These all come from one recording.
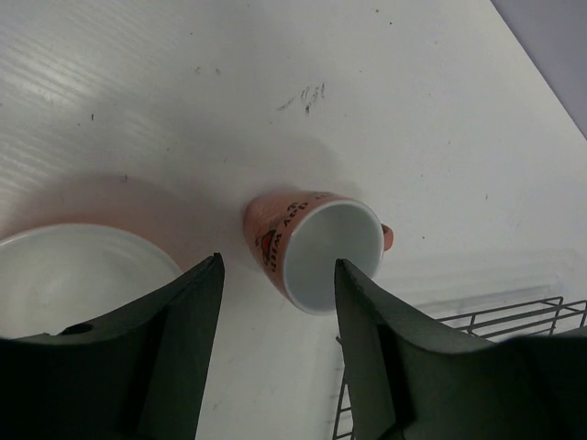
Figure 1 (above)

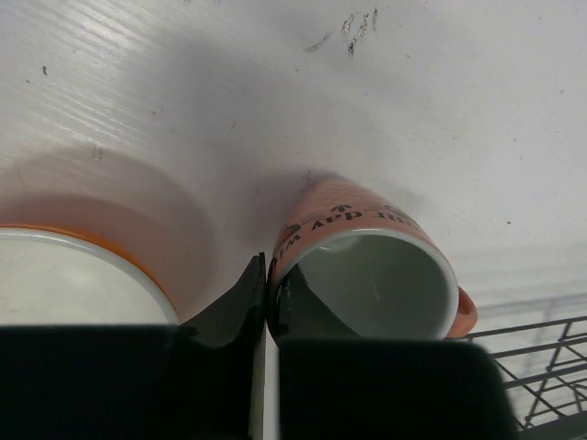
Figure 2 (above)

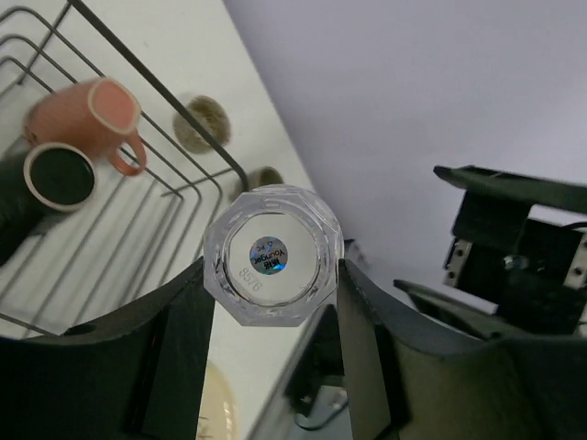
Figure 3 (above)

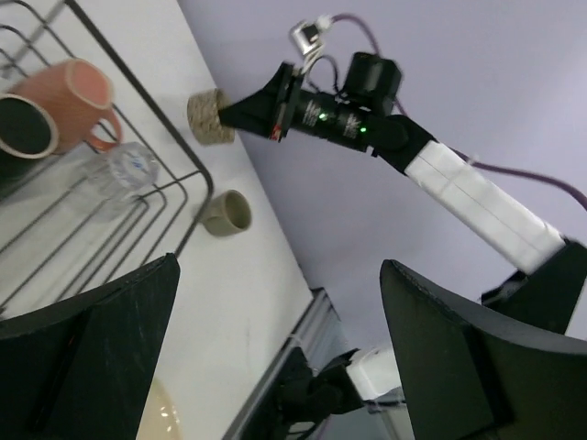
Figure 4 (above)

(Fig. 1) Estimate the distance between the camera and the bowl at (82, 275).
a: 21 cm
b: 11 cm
a
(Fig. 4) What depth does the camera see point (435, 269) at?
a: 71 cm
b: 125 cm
a
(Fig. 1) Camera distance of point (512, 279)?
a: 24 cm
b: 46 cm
b
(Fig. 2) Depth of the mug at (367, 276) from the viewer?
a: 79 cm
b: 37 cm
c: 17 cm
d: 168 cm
c
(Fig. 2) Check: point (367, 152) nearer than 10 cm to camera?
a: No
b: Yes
a
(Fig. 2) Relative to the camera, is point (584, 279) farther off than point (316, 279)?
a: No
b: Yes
b
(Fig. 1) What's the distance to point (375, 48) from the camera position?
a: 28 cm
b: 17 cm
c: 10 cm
a
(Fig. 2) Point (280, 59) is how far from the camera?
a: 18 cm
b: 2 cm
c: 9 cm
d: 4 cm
a
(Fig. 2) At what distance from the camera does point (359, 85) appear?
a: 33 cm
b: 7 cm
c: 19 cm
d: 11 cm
c
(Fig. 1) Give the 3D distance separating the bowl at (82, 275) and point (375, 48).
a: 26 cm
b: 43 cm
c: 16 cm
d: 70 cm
a
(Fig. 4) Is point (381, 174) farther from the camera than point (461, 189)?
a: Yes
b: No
a
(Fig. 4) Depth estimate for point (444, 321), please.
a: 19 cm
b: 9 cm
b
